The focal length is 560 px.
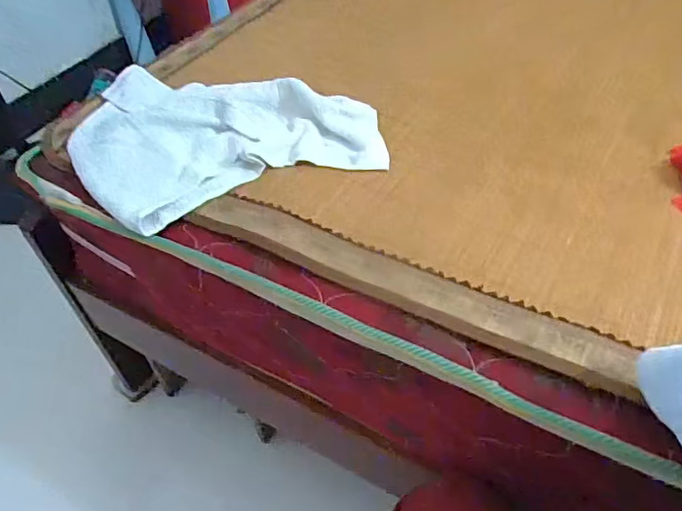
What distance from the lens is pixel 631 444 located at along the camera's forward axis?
43.7 cm

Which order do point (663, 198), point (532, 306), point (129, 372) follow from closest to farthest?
1. point (532, 306)
2. point (663, 198)
3. point (129, 372)

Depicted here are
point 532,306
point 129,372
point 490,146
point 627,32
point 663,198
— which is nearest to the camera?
point 532,306

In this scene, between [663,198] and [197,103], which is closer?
[663,198]

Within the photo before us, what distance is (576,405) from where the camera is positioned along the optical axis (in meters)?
0.458

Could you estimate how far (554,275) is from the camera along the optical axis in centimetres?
54.1

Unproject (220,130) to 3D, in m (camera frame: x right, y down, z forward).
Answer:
(-0.155, -0.161, 0.723)

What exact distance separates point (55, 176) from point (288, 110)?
316mm

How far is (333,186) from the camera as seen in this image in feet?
2.131

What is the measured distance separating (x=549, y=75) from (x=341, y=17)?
1.297 ft

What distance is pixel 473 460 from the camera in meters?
0.569

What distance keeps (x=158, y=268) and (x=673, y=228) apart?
0.585 metres

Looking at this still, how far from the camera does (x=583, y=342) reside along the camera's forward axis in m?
0.481

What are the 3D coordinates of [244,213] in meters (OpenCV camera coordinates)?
(-0.108, -0.047, 0.626)

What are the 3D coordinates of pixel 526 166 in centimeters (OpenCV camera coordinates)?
(22.1, -10.6, 67.0)

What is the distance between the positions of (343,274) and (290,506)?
0.751 m

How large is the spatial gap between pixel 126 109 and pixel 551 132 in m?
0.571

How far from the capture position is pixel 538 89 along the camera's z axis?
0.785m

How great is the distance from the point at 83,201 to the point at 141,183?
0.308ft

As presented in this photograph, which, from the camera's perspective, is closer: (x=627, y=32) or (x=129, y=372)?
(x=627, y=32)

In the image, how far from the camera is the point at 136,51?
7.536 feet

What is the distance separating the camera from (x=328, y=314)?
534mm
